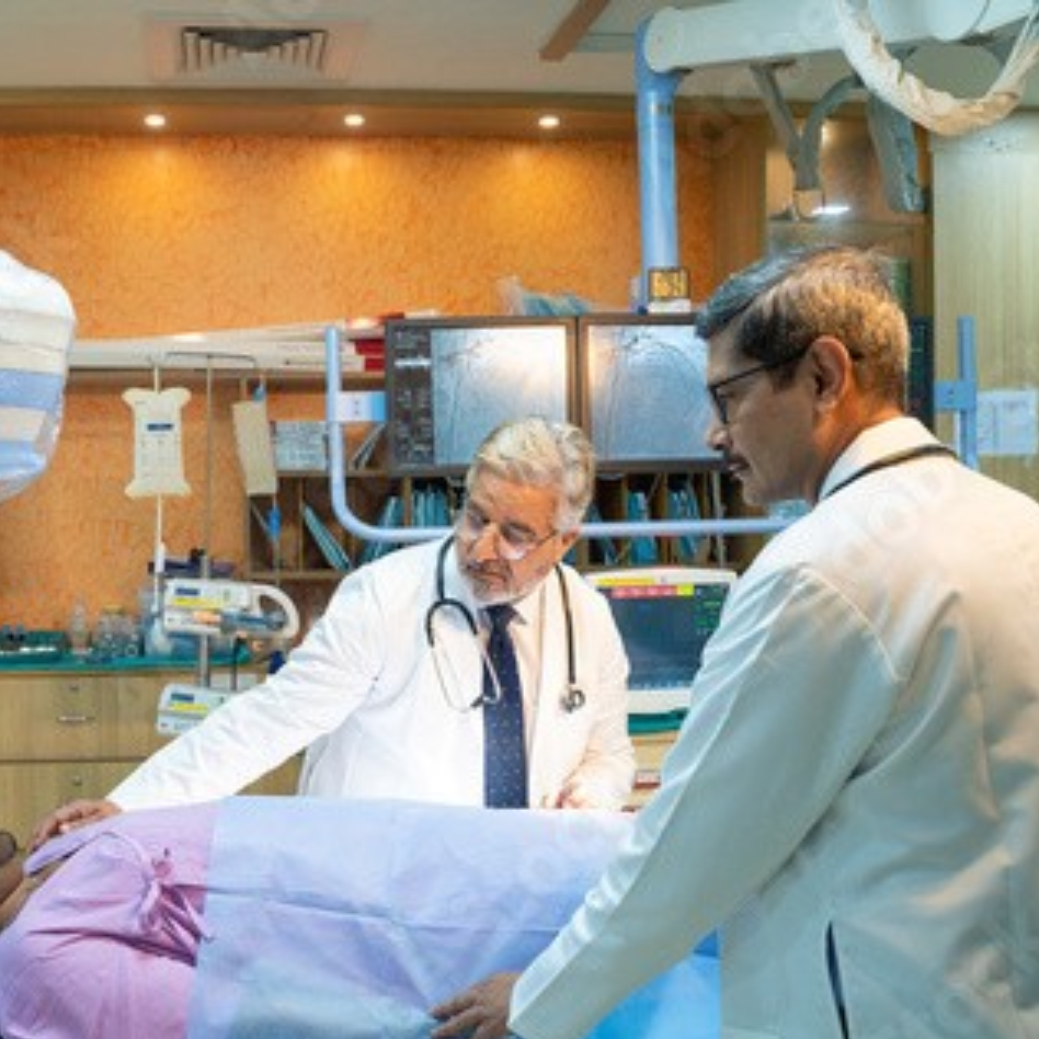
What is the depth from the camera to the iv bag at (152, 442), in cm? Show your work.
Edges: (156, 390), (158, 497)
Actual size across the view ≈ 31.7 cm
Size in pixels = √((158 - 156)² + (497 - 390)²) = 107 px
Focal length ≈ 1260 px
Distance from the camera = focal length × actual size / size in pixels = 1260 × 31.7 / 107 = 373.3 cm
